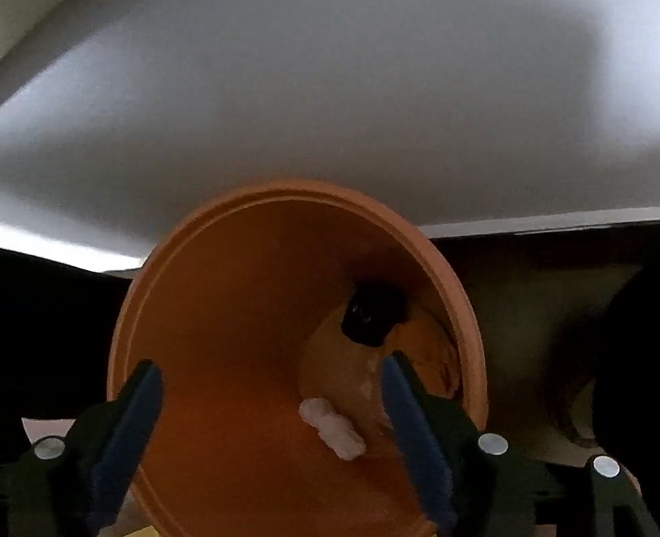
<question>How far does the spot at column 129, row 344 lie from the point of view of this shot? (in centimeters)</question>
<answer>26 centimeters</answer>
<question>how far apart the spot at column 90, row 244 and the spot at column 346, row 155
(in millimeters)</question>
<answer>330 millimeters</answer>
